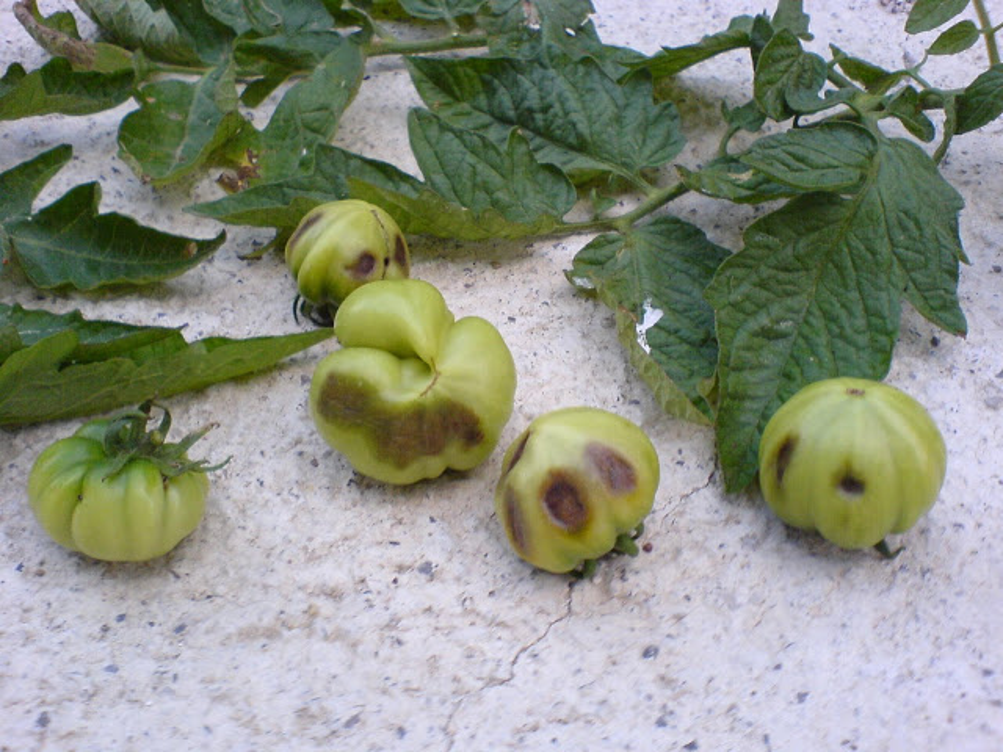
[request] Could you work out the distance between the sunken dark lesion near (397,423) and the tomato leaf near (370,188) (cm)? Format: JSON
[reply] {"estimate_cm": 11.0}
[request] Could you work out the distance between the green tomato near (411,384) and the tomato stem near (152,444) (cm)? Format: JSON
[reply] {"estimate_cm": 7.8}
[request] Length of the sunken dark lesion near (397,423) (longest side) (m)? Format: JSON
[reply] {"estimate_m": 0.050}
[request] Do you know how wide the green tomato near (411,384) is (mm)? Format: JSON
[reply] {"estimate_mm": 61}
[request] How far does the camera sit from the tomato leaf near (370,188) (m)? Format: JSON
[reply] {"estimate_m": 0.607}
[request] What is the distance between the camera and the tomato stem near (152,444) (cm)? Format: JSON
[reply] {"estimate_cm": 53.1}
